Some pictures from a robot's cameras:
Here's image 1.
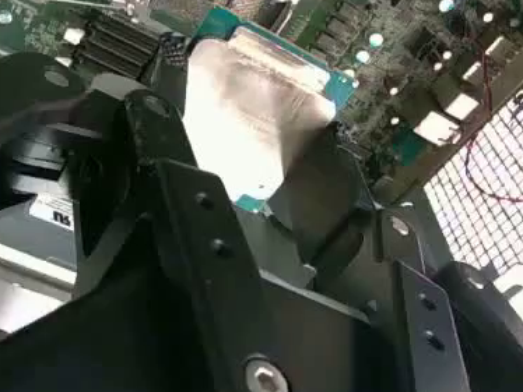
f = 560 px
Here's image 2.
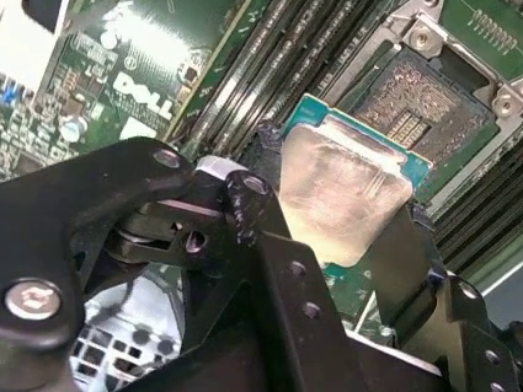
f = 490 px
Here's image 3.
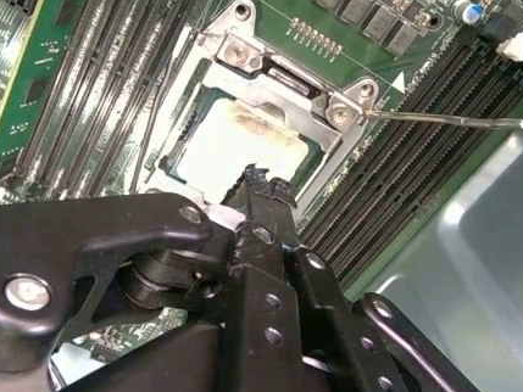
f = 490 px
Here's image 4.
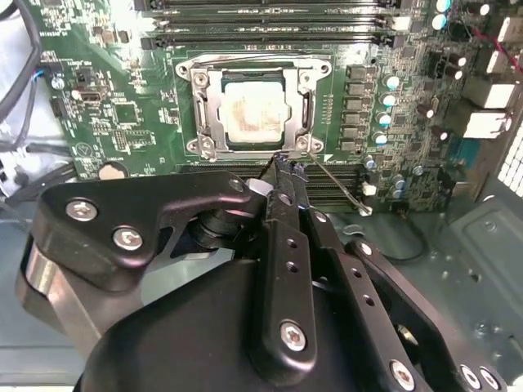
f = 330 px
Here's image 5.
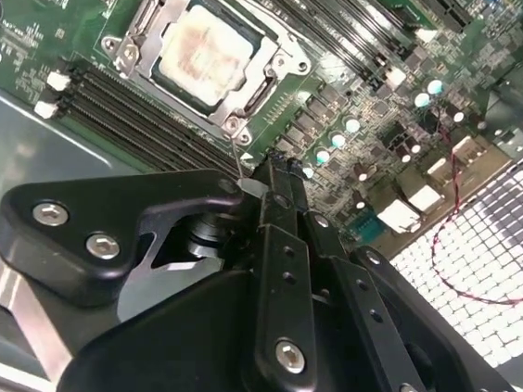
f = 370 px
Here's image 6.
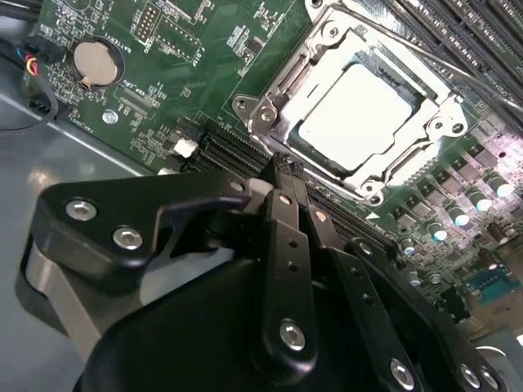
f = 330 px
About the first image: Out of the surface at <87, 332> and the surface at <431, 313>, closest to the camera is the surface at <87, 332>.
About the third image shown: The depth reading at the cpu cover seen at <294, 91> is 0.186 m.
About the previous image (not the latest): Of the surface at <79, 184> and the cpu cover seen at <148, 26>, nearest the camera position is the surface at <79, 184>.
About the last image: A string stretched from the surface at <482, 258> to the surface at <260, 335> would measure 0.202 m.
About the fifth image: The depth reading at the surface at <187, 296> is 0.074 m.
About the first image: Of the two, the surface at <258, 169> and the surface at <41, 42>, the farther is the surface at <41, 42>.
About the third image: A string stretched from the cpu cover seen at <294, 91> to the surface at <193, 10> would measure 0.047 m.
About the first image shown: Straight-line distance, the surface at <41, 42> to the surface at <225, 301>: 0.290 m.
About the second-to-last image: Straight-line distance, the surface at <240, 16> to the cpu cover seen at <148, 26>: 0.049 m.
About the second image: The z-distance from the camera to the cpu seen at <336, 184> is 0.143 m.
